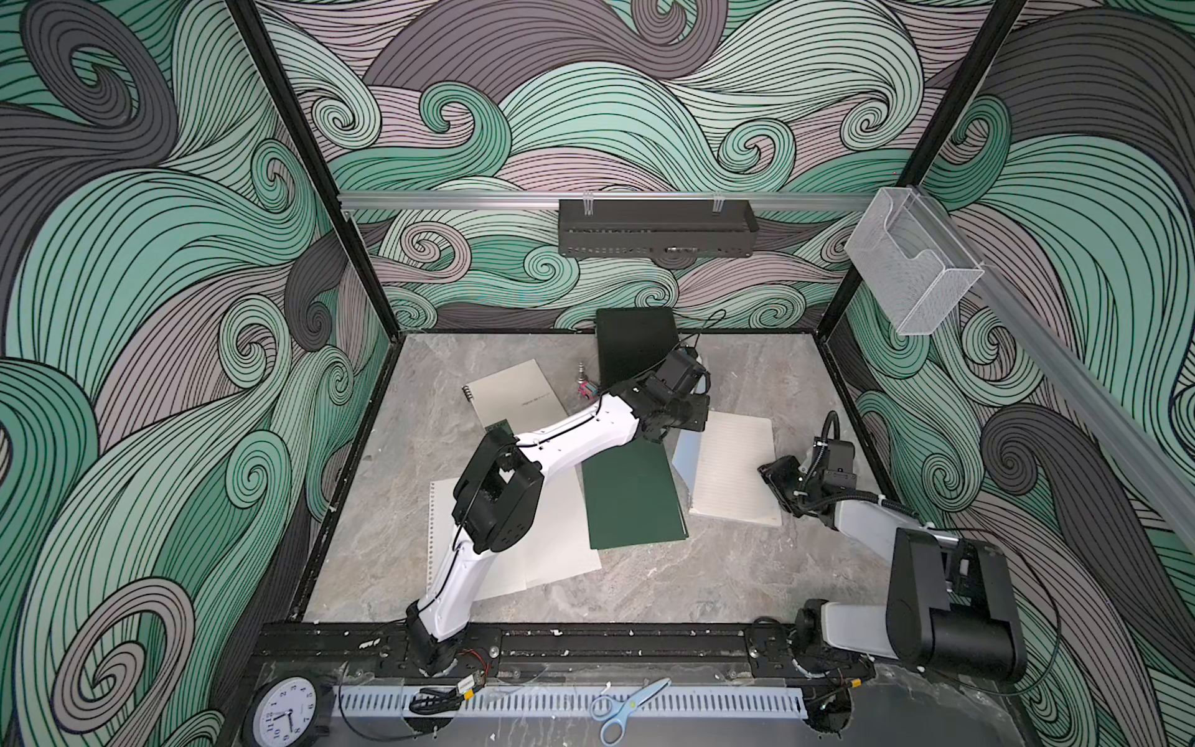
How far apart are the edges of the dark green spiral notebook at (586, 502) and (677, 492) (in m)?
0.190
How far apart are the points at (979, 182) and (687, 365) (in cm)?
63.4
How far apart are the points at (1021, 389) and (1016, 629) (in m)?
0.460
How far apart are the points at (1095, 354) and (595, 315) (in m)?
0.912
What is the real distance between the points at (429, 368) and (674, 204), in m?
0.716
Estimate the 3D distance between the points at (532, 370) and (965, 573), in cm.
88.4
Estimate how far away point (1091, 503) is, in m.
0.614
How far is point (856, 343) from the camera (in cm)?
114.8
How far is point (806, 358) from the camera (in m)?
1.186
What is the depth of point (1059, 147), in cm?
66.2
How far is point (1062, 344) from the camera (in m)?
0.644
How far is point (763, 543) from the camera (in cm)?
87.1
